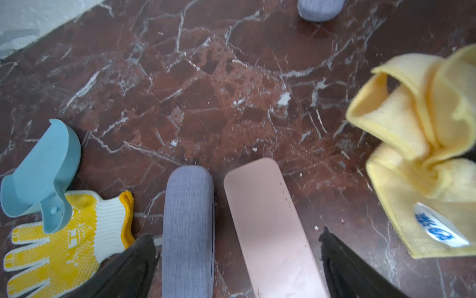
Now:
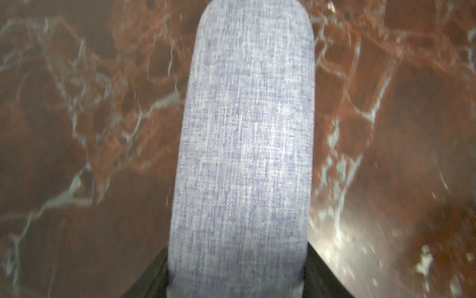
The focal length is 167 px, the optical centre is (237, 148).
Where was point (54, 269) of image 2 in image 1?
[241, 39]
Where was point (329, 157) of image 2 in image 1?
[369, 17]
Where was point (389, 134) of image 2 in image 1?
[405, 12]
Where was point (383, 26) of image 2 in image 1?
out of view
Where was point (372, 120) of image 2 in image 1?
[397, 5]
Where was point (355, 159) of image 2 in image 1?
[383, 19]
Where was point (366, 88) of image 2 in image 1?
out of view
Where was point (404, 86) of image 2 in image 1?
out of view
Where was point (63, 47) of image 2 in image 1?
out of view
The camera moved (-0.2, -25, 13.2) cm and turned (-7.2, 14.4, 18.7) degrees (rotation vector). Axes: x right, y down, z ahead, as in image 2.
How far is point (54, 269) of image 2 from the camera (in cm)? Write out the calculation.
Same point in image 1: (241, 39)
Lens distortion: small, but non-square pixels can throw off triangulation
Depth ≈ 10.3 cm
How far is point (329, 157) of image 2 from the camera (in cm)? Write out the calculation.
Same point in image 1: (369, 17)
Lens distortion: small, but non-square pixels can throw off triangulation
Depth ≈ 10.8 cm
